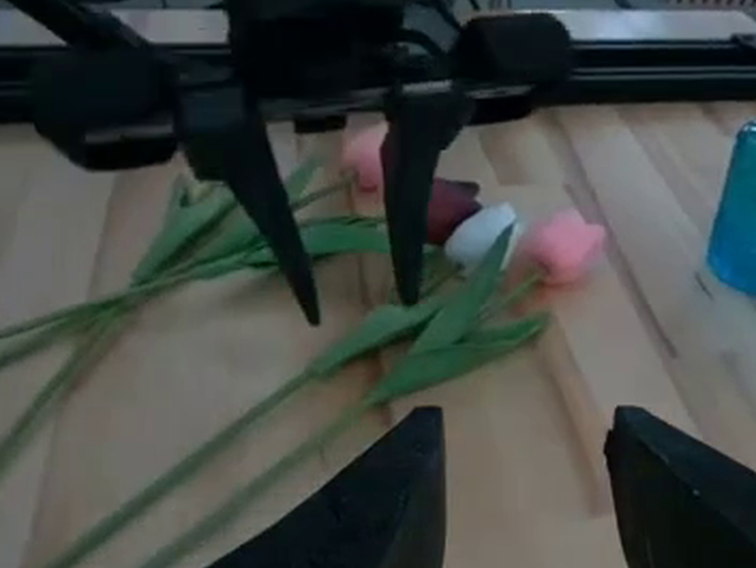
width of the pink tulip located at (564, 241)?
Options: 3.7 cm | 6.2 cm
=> 3.7 cm
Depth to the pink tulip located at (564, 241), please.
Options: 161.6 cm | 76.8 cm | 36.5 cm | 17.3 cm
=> 36.5 cm
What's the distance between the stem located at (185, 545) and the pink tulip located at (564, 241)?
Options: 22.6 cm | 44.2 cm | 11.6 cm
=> 22.6 cm
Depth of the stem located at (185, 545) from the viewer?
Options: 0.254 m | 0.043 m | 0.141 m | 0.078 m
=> 0.254 m
